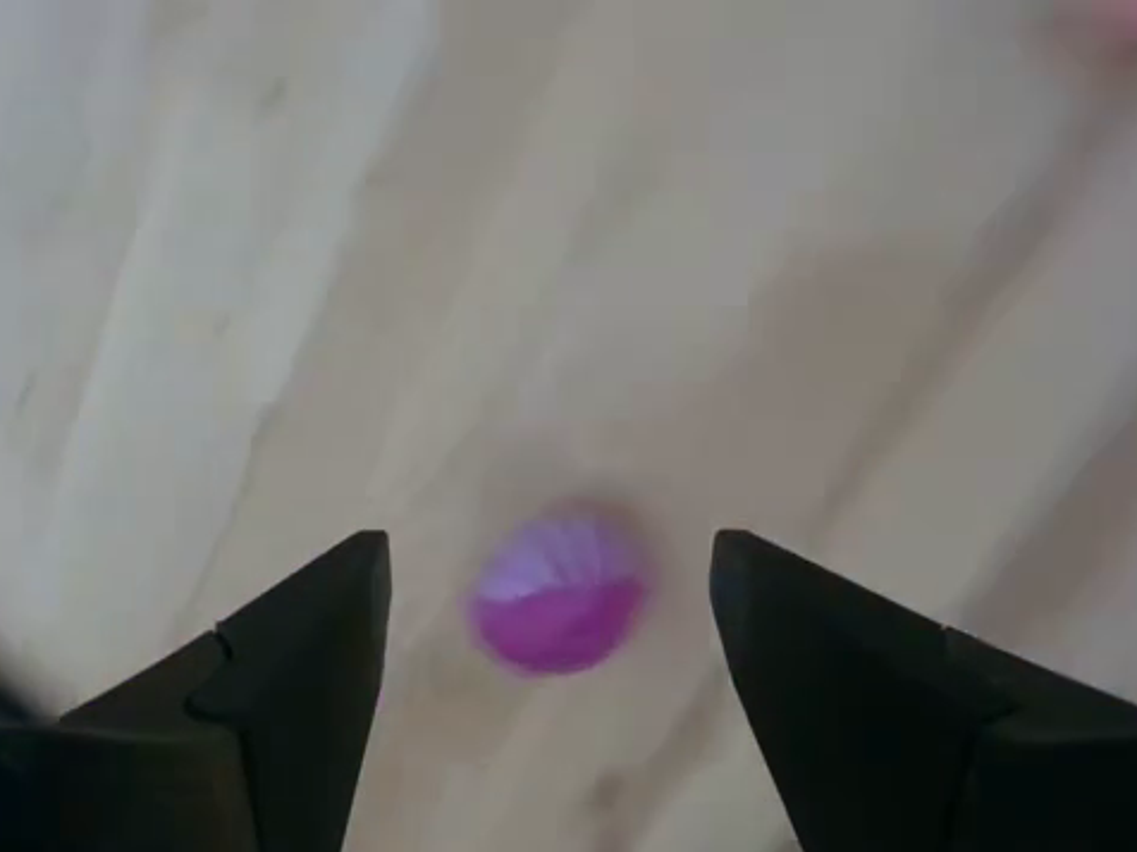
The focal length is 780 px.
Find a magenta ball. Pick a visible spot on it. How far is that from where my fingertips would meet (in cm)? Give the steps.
Where the fingertips would meet: at (558, 571), depth ~ 11.0 cm
Magenta ball: at (557, 597), depth ~ 22.7 cm
Ahead = object depth - fingertip depth = 22.7 - 11.0 = 11.7 cm
Right of the fingertips ~ 1.1 cm
Down from the fingertips ~ 2.8 cm
Distance = sqrt(ahead**2 + right**2 + down**2) = sqrt(11.7**2 + 1.1**2 + 2.8**2) = 12.1 cm
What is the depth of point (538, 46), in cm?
24.9
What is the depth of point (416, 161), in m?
0.270
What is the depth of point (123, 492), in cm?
34.3
